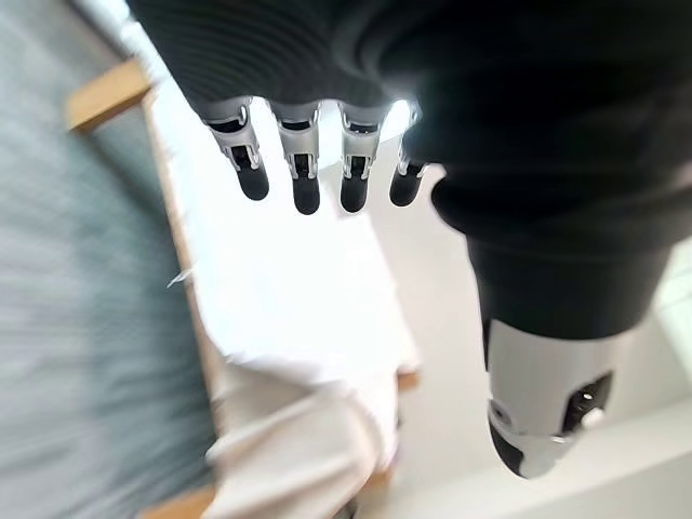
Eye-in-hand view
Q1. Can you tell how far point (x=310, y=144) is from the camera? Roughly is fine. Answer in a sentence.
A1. The distance between the lens and point (x=310, y=144) is 15 cm.

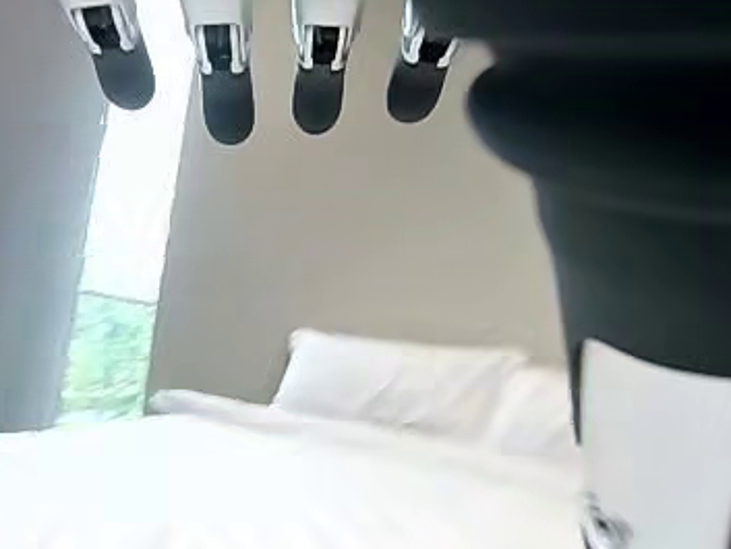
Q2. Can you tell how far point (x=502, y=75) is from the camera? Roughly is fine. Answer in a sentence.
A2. The distance between the lens and point (x=502, y=75) is 7 cm.

